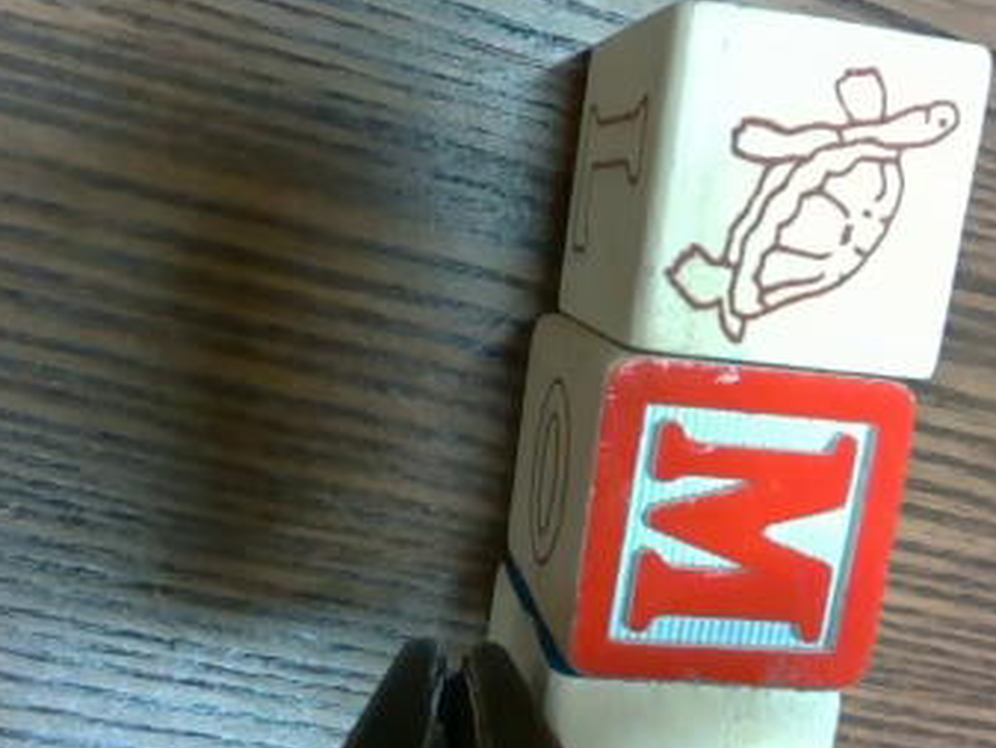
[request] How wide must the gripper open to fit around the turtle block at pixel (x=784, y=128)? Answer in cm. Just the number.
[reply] 3.7
